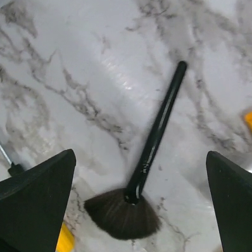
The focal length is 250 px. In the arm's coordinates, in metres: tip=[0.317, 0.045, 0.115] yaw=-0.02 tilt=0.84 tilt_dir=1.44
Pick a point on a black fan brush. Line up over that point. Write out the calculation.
Black fan brush: pixel (148, 160)
Where the gripper would land: (132, 139)
Offset right in the picture ≈ 0.015 m
Offset up in the picture ≈ -0.021 m
Picture right, in the arm's axes = (cos(yaw), sin(yaw)) = (cos(-0.02), sin(-0.02)) = (1.000, -0.020)
Picture up, in the arm's axes = (-sin(yaw), cos(yaw)) = (0.020, 1.000)
Move = offset right × picture right + offset up × picture up = 0.015 × (1.000, -0.020) + (-0.021) × (0.020, 1.000) = (0.015, -0.021) m
New position = tip + move = (0.317, 0.045) + (0.015, -0.021) = (0.332, 0.024) m
Length of the move = √(0.015² + (-0.021)²) = 0.026 m
Lined up before moving (within 0.02 m)? 0.026 ≥ 0.02, so no
